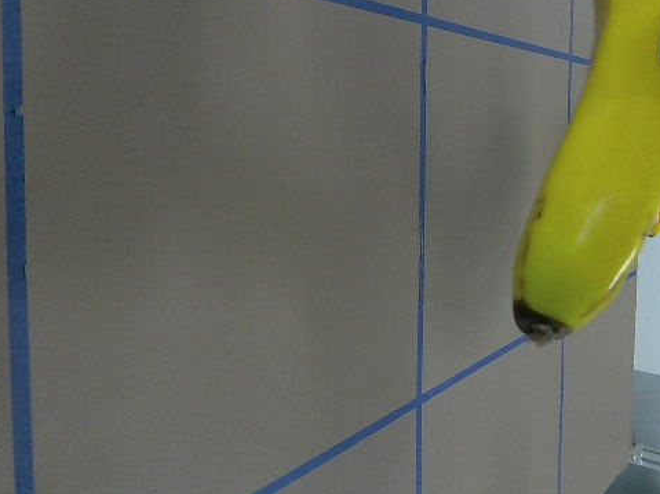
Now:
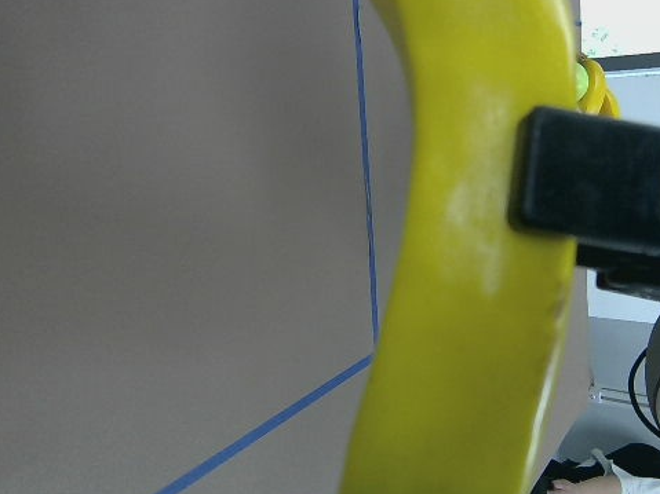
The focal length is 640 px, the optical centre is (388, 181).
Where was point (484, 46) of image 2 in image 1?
moved
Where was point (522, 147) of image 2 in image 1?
moved
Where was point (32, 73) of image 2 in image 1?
[123, 117]
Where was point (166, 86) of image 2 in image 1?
[241, 130]
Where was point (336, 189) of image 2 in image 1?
[392, 233]
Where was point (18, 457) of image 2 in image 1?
[77, 480]
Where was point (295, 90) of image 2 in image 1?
[360, 136]
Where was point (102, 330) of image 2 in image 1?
[164, 363]
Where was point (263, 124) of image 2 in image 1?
[328, 169]
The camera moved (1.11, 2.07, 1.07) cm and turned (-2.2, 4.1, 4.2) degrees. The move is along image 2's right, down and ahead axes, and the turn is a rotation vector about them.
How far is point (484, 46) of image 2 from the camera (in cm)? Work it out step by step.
Match in image 1: it moved, so can't triangulate
Estimated depth ≈ 11.9 cm
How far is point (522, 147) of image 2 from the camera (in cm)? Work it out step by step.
Match in image 1: it moved, so can't triangulate
Estimated depth ≈ 11.5 cm
